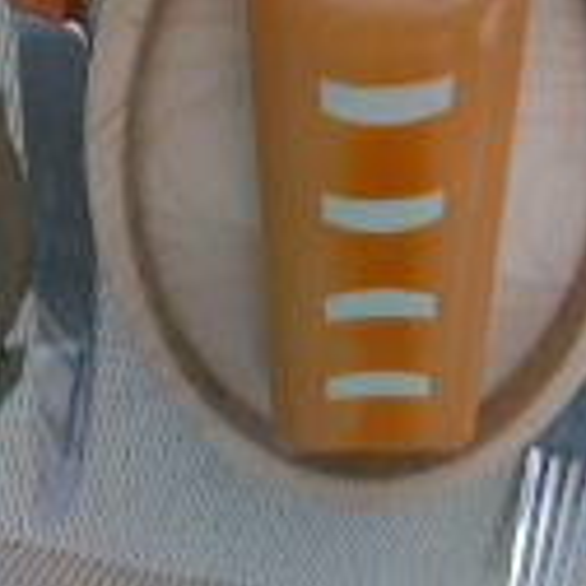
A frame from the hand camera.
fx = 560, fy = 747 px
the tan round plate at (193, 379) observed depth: 14 centimeters
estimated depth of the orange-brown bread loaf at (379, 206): 10 centimeters
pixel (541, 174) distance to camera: 13 centimeters
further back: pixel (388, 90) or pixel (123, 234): pixel (123, 234)
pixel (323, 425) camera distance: 12 centimeters
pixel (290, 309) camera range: 11 centimeters
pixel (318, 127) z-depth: 10 centimeters
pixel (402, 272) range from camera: 10 centimeters
